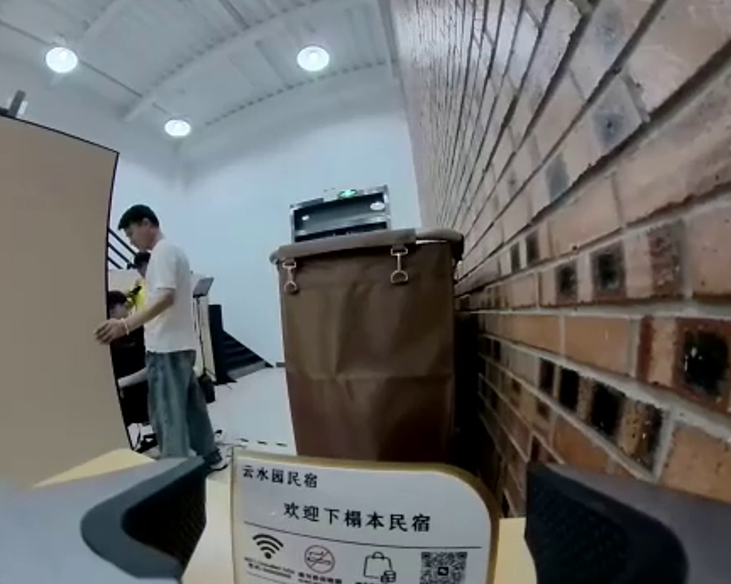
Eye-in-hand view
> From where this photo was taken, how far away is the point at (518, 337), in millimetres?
Depth: 397 millimetres.
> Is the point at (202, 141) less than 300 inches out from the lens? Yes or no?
Yes
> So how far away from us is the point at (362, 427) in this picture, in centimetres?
The depth is 44.5 centimetres.
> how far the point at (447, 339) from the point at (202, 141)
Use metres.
They're about 7.243 metres apart.
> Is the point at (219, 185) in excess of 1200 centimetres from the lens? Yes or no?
No
